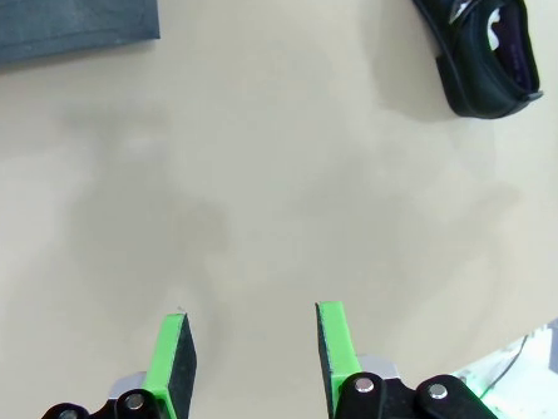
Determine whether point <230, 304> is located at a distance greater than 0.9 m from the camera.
No.

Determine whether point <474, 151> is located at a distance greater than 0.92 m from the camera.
No.

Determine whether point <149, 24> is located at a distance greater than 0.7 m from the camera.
No.

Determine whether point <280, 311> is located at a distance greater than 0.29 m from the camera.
Yes.

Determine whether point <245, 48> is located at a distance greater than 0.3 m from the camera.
Yes.

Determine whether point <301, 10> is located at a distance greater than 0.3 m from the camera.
Yes.

